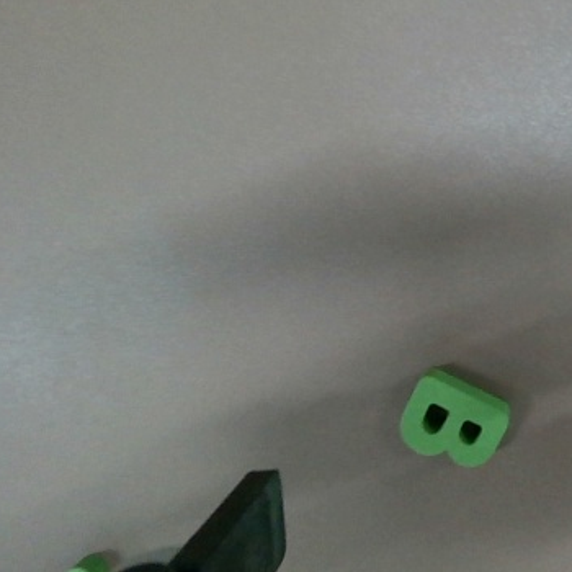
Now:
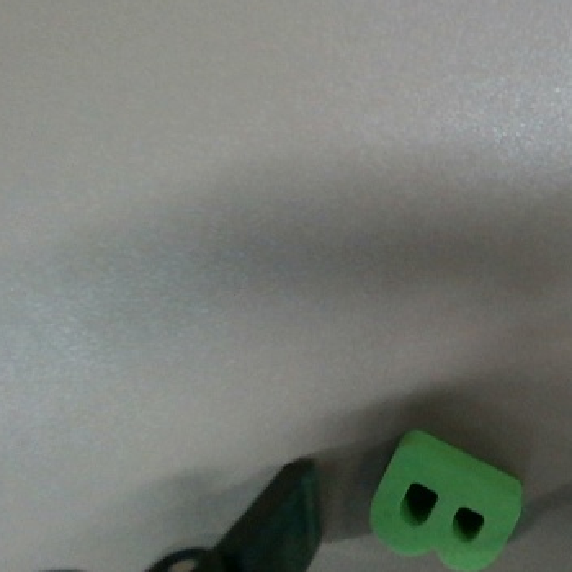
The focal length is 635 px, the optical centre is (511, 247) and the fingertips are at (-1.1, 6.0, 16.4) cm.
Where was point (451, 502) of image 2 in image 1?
[459, 417]
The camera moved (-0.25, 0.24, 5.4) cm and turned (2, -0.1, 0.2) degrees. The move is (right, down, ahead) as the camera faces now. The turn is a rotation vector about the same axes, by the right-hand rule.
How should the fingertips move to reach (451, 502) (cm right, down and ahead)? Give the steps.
In image 1: (459, 417)
Lens distortion: small
Without the rotation = (459, 417) rotated by (-2, 0.1, -0.2) degrees = (460, 441)
Disparity in y = 441 − 502 = -61 px
Pixels from centre = 441 − 247 = 194 px
Depth = (focal length × move down − pixels from centre × move ahead) / disparity = (635 × 0.24 − 194 × 5.4) / (-61) = (152.4 − 1047.6) / (-61) = -895.2 / (-61) = 14.7 cm
Right of the camera = (x − centre x) × depth / focal length = (451 − 511) × 14.7 / 635 = -1.4 cm
Down from the camera = (y − centre y) × depth / focal length = (502 − 247) × 14.7 / 635 = 5.9 cm
Offset = (right, down, depth) − fingertips = (-1.4, 5.9, 14.7) − (-1.1, 6.0, 16.4) = (-0.3, -0.1, -1.7) cm
Between the fingers? yes
